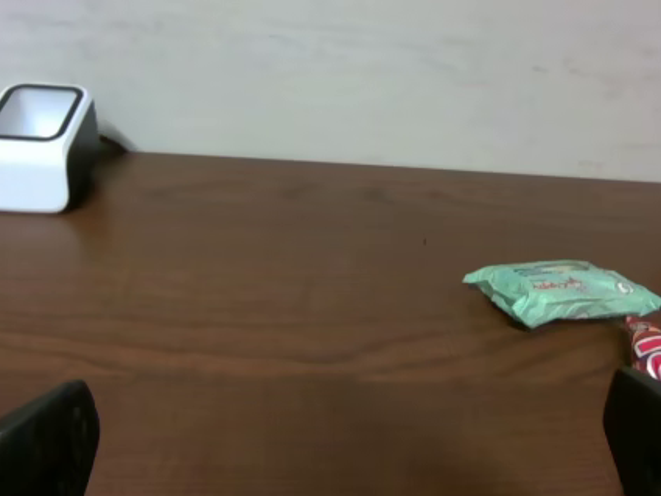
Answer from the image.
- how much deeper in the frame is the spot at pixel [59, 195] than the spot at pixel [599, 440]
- about 6in
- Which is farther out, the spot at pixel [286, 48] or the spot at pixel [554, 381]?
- the spot at pixel [286, 48]
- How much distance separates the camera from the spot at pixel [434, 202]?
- about 20in
